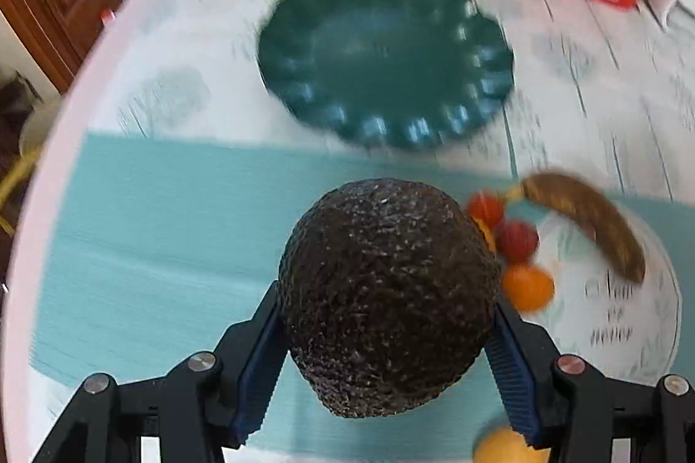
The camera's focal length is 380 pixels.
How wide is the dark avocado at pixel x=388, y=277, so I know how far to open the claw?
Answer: 0.053 m.
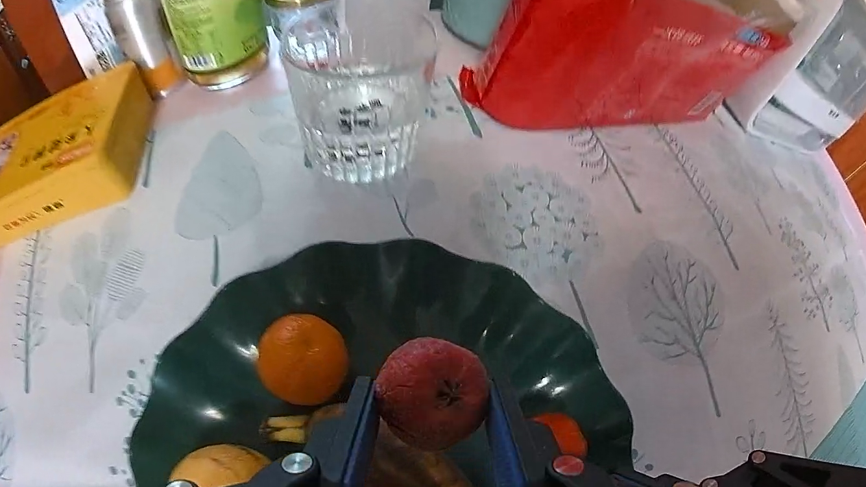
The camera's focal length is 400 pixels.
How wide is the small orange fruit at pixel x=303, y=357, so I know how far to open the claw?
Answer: 0.040 m.
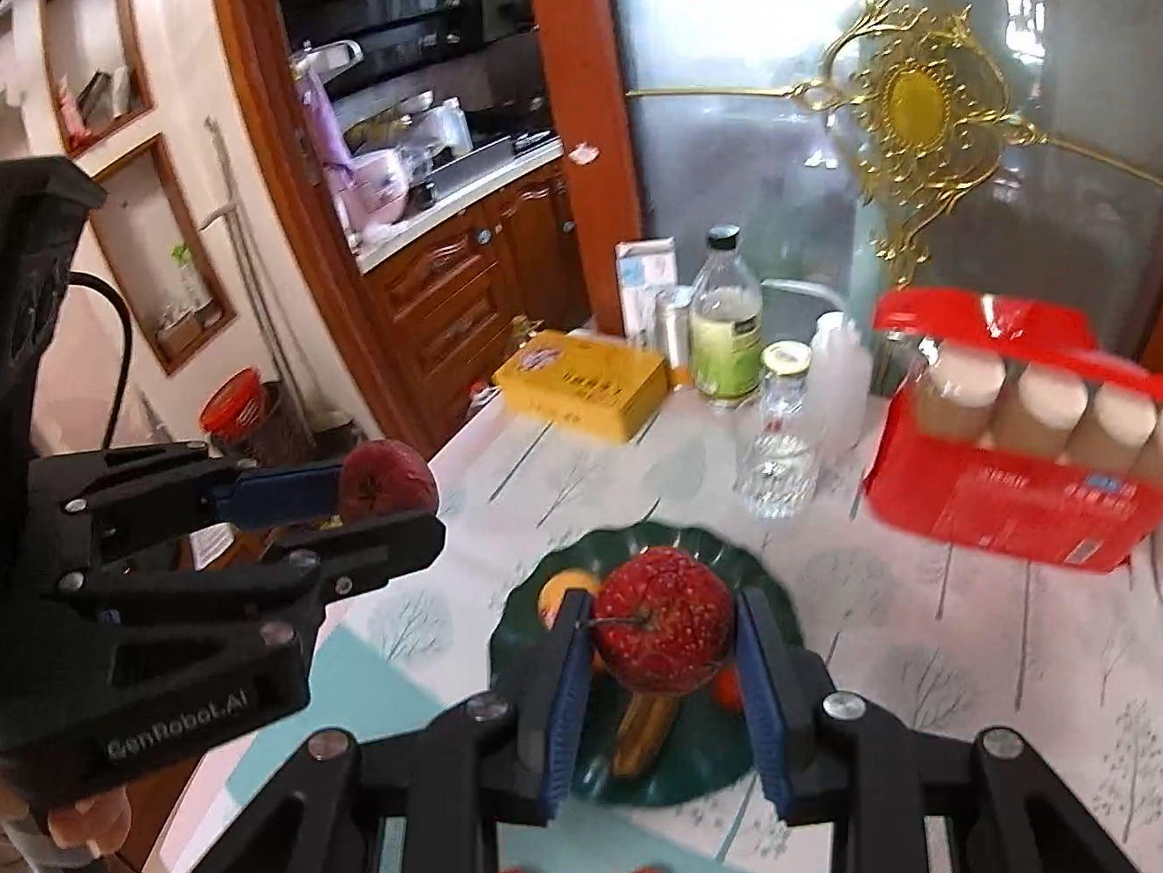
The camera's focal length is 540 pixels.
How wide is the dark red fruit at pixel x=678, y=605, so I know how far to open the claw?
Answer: 0.029 m.
